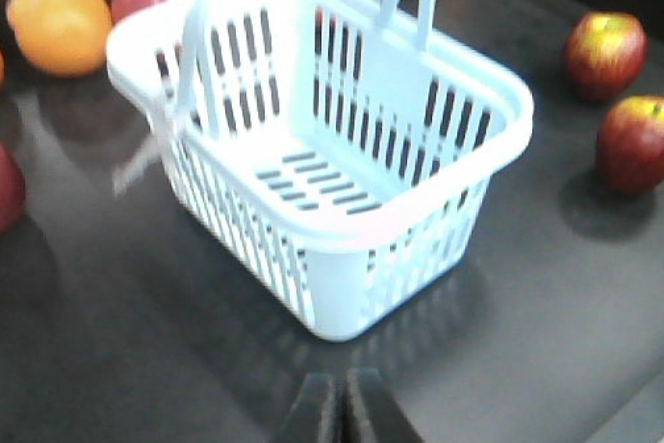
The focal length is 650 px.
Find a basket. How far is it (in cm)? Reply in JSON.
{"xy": [381, 274], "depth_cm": 42.0}
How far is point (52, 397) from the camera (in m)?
0.44
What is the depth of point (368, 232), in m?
0.35
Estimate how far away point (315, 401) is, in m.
0.10
